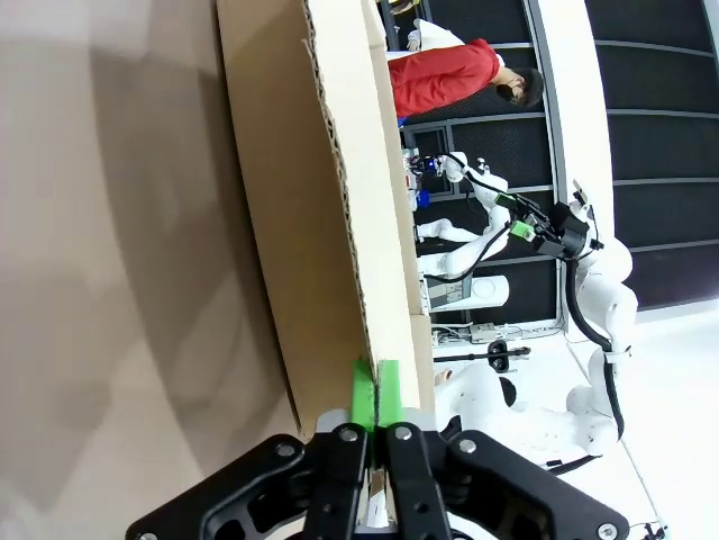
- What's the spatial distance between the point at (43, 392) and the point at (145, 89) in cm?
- Around 14.0 centimeters.
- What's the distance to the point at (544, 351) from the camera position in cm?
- Its depth is about 457.0 centimeters.
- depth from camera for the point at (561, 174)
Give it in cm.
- Depth: 409.4 centimeters.
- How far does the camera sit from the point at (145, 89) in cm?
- It's about 16.1 centimeters away.
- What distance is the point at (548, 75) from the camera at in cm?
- 370.9 centimeters or so.
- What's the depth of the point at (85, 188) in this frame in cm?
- I'd say 12.6 centimeters.
